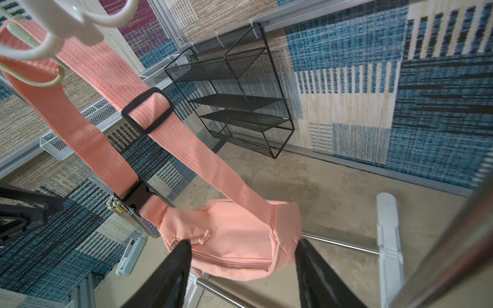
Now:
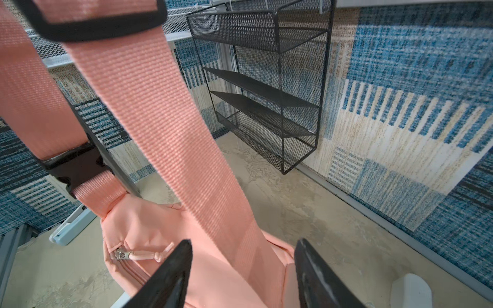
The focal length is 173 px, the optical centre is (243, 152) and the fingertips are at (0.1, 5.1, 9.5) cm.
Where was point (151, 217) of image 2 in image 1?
[188, 217]
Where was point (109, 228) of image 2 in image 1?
[164, 230]
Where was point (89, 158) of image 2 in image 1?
[142, 189]
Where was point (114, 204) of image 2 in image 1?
[162, 215]
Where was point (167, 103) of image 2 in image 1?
[184, 140]
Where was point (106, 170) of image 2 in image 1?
[152, 194]
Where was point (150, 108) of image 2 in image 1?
[179, 144]
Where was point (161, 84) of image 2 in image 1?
[179, 133]
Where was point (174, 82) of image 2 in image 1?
[182, 129]
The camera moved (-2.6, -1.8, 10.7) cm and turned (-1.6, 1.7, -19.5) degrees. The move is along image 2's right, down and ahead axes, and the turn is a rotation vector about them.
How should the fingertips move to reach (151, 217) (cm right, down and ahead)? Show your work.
Match in image 1: (188, 217)
Lens distortion: small
Corrected for the turn = (188, 217) rotated by (1.6, -1.7, 19.5) degrees = (165, 189)
Shift in y = 189 - 217 = -28 px
Pixels from centre = 189 - 152 = 37 px
Depth = (focal length * move down - pixels from centre * move ahead) / shift = (173 * (-1.8) - 37 * 10.7) / (-28) = (-311.4 - 395.9) / (-28) = -707.3 / (-28) = 25.3 cm
Right of the camera: about -13.5 cm
Down from the camera: about 8.7 cm
Offset = (right, down, depth) - fingertips = (-13.5, 8.7, 25.3) - (0.1, 5.1, 9.5) = (-13.6, 3.6, 15.8) cm
Would closing now pinch that exact spot? no
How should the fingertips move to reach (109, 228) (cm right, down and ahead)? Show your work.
Match in image 1: (164, 230)
Lens distortion: small, but non-square pixels can throw off triangulation
Depth by eye: about 21.3 cm
Right of the camera: about -16.5 cm
Down from the camera: about 8.7 cm
Offset = (right, down, depth) - fingertips = (-16.5, 8.7, 21.3) - (0.1, 5.1, 9.5) = (-16.6, 3.6, 11.8) cm
Would closing now pinch that exact spot? no
